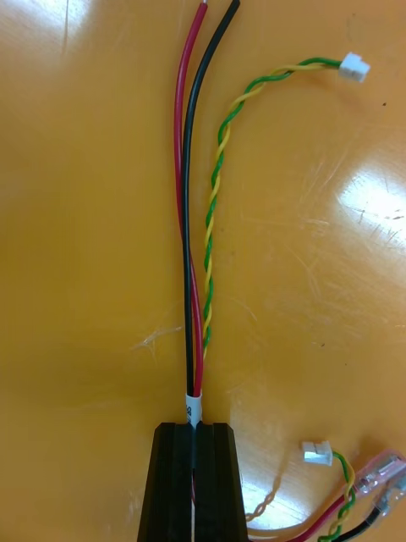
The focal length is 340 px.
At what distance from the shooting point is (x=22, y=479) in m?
0.103

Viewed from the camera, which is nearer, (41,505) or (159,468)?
(159,468)

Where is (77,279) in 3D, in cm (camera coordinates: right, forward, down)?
(-3.2, 9.0, 0.2)

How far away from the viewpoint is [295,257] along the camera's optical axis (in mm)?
91

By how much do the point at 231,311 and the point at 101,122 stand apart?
2.33 inches

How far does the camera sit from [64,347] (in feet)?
0.308

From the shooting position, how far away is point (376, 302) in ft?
0.309

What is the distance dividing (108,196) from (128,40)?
1.44 inches

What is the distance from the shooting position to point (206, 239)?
0.088m

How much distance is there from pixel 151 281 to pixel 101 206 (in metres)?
0.024

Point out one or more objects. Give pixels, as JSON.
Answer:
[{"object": "cable", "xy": [187, 212]}]

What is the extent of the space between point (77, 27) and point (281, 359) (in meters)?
0.100

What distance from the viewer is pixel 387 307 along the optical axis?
9.5 centimetres

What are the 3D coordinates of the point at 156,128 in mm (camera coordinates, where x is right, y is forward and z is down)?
(-10, 82, -35)

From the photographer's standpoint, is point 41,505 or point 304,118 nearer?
point 304,118

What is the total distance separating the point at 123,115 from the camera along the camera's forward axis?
0.081 metres

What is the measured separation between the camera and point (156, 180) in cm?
8.5
